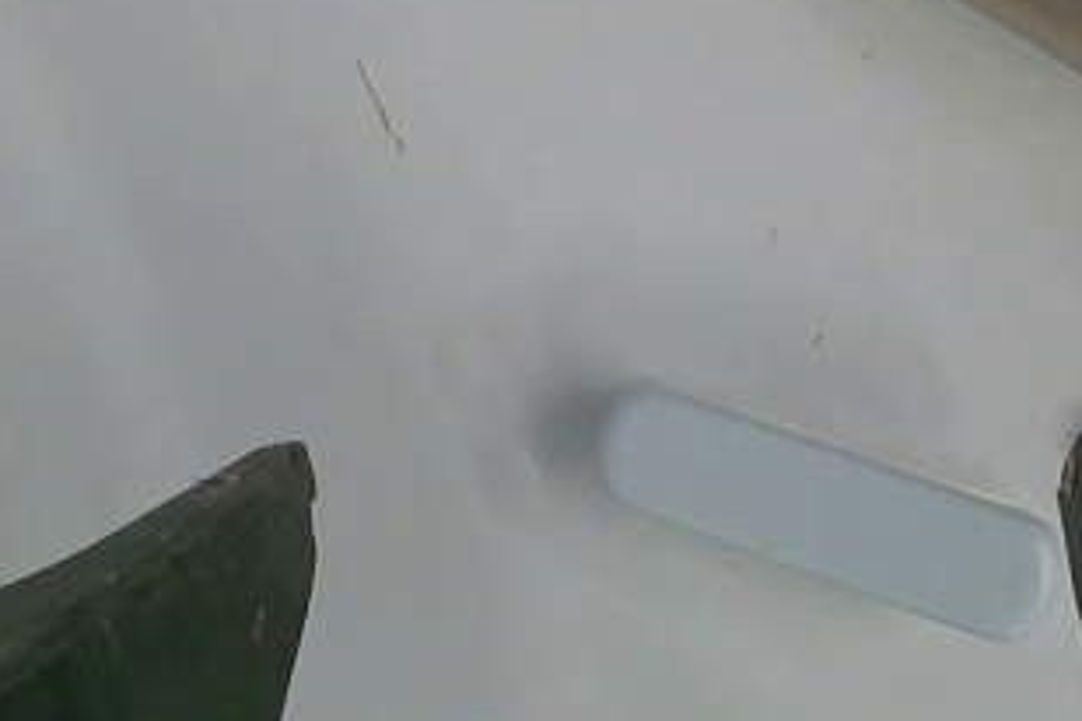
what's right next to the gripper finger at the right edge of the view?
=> One end of a pale bluish bar with rounded ends is right next to it.
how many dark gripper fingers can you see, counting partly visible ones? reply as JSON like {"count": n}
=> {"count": 2}
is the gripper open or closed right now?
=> The gripper is open.
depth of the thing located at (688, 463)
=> Approx. 12 in.
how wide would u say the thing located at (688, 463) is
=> Approx. 1 in.
